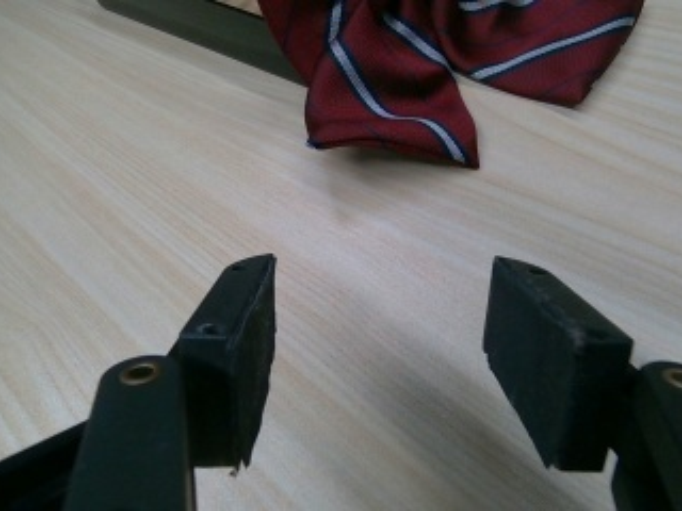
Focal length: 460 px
> Is the surface at (448,265) in front of the surface at (570,358), as seen from the camera?
A) Yes
B) No
B
> For this image, determine the depth of the surface at (303,290).
A) 156 millimeters
B) 59 millimeters
C) 96 millimeters
D) 36 millimeters
A
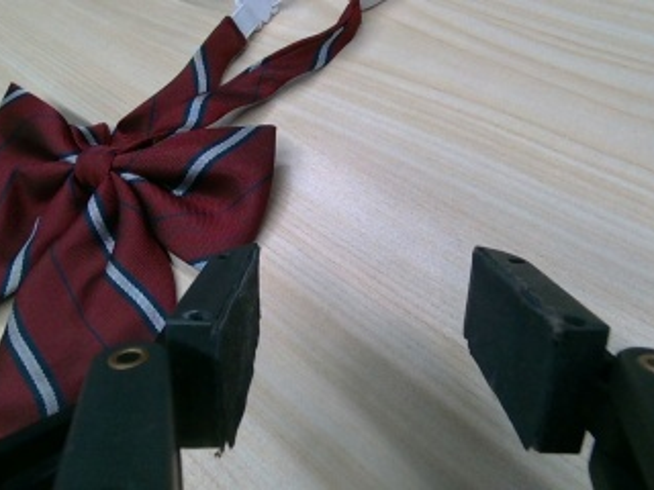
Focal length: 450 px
> Is the surface at (550,386) in front of the surface at (440,31), as seen from the camera?
A) Yes
B) No
A
> For this image, determine the depth of the surface at (107,127).
A) 180 millimeters
B) 87 millimeters
C) 371 millimeters
A
